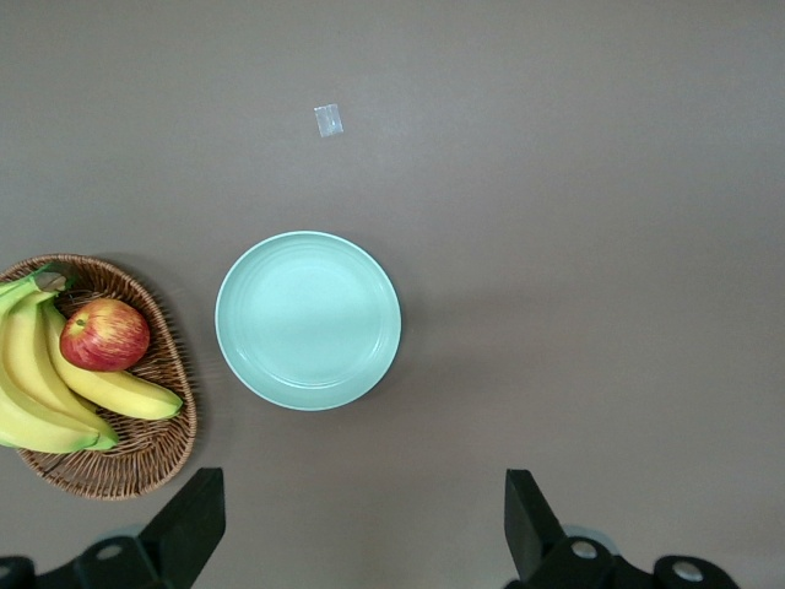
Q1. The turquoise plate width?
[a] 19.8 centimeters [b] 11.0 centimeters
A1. a

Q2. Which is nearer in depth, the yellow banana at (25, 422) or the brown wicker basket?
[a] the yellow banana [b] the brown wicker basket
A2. a

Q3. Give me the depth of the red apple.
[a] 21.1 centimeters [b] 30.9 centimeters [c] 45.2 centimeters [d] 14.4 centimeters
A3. c

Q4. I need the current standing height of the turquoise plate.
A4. 1.9 centimeters

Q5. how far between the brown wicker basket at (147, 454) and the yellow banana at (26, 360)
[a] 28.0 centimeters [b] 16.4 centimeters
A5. b

